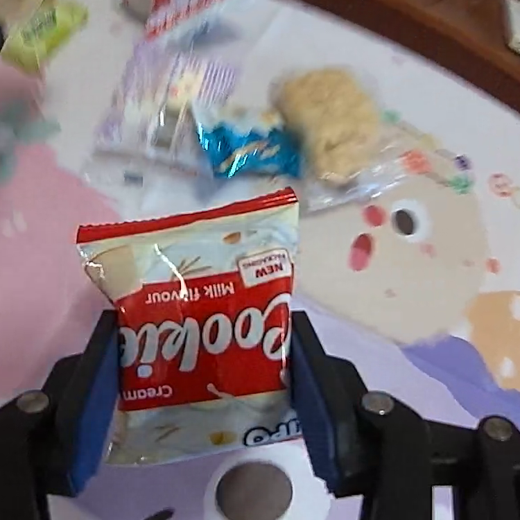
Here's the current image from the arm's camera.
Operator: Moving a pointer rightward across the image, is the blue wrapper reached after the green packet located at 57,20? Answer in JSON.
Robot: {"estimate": "yes"}
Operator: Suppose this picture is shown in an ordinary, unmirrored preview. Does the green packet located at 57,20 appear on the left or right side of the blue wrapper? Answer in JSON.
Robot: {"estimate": "left"}
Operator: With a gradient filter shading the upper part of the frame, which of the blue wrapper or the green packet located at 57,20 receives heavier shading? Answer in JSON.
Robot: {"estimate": "the green packet"}
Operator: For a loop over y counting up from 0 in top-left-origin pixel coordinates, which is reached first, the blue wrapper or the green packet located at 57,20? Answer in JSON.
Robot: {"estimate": "the green packet"}
